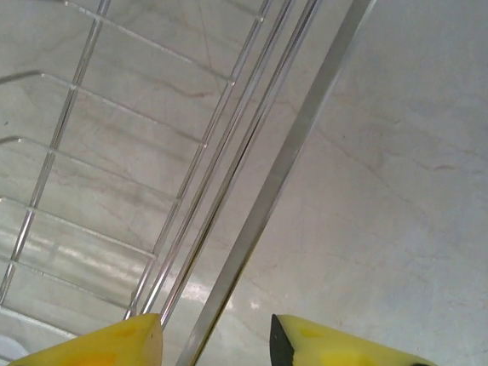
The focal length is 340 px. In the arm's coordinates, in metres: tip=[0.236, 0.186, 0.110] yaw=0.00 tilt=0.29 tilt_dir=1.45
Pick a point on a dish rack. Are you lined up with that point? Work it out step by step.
Dish rack: at (48, 270)
Where the gripper would land: (209, 236)
Offset right in the picture ~ -0.095 m
Offset up in the picture ~ -0.019 m
Picture right, in the arm's axes = (cos(yaw), sin(yaw)) = (cos(0.00), sin(0.00)) = (1.000, 0.000)
Picture up, in the arm's axes = (-sin(yaw), cos(yaw)) = (0.000, 1.000)
Move = offset right * picture right + offset up * picture up = -0.095 * (1.000, 0.000) + (-0.019) * (0.000, 1.000) = (-0.095, -0.019) m
New position = tip + move = (0.236, 0.186) + (-0.095, -0.019) = (0.141, 0.167) m
Length of the move = sqrt((-0.095)**2 + (-0.019)**2) = 0.097 m
Lined up (within 0.02 m)? 0.097 >= 0.02, so no
